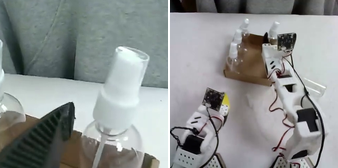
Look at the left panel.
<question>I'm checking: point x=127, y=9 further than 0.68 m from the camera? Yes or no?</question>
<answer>no</answer>
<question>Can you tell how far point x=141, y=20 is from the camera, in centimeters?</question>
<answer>33.1 cm</answer>
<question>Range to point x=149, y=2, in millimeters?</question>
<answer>317 mm</answer>
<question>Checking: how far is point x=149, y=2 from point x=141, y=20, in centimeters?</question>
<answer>2.6 cm</answer>
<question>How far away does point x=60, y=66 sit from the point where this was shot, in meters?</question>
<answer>0.441 m</answer>
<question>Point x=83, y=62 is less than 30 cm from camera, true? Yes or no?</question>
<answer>no</answer>
